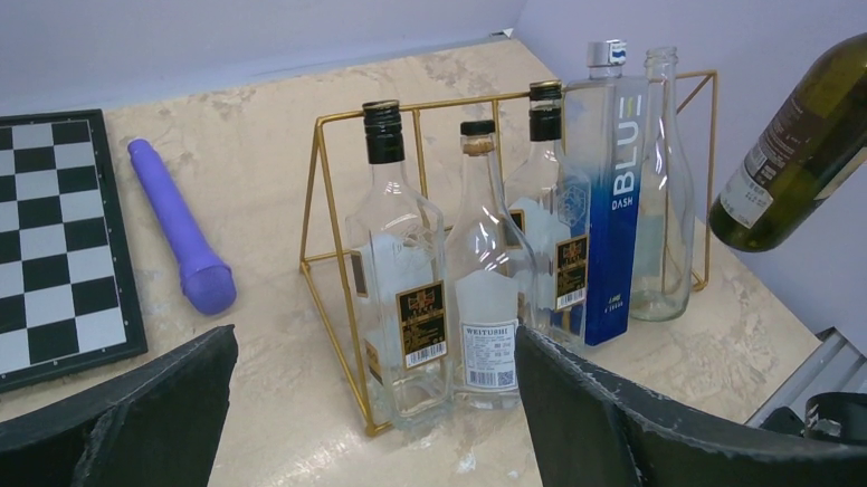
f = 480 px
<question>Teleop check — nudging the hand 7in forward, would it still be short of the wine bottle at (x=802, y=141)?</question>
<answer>yes</answer>
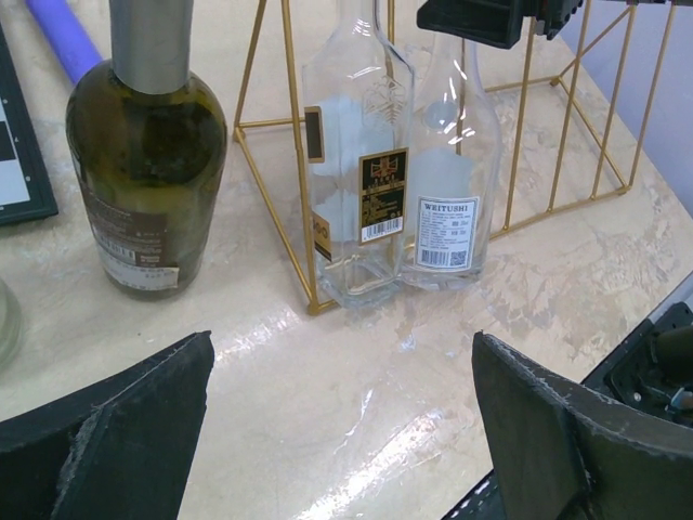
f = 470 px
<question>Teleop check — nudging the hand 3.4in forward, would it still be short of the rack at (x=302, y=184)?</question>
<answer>yes</answer>
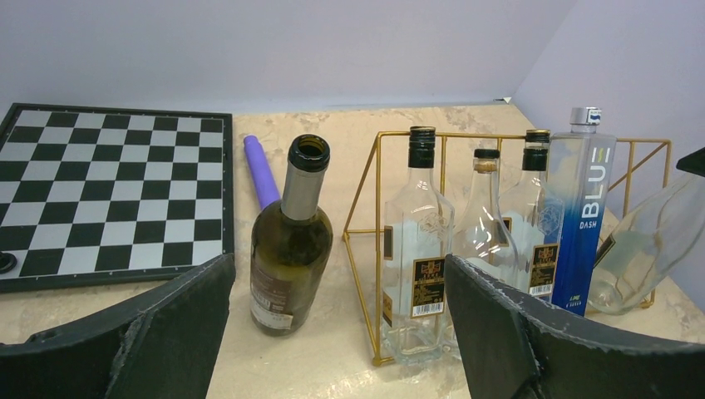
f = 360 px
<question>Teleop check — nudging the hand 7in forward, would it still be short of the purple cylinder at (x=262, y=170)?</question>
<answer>yes</answer>
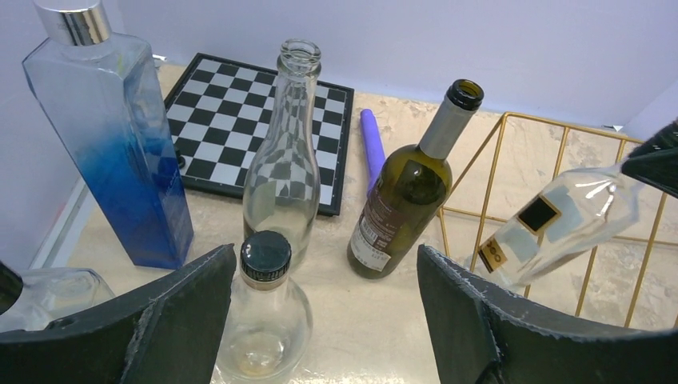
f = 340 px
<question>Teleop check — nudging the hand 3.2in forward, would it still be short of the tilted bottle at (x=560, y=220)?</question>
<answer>yes</answer>
